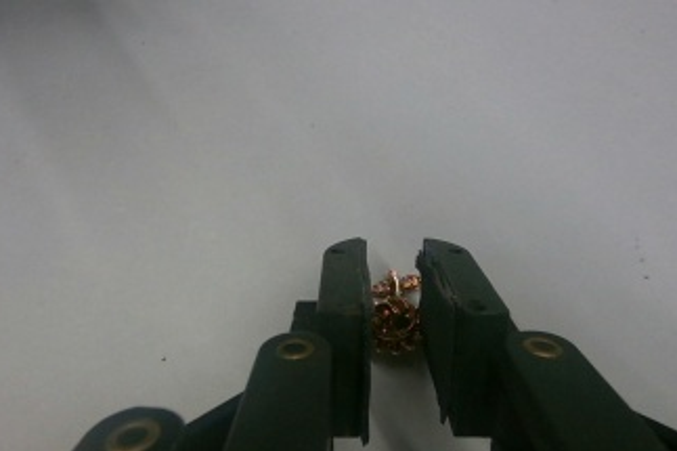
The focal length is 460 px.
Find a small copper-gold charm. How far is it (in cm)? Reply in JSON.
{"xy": [395, 311], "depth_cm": 9.5}
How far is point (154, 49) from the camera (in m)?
0.160
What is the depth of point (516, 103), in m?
0.141
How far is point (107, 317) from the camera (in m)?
0.114
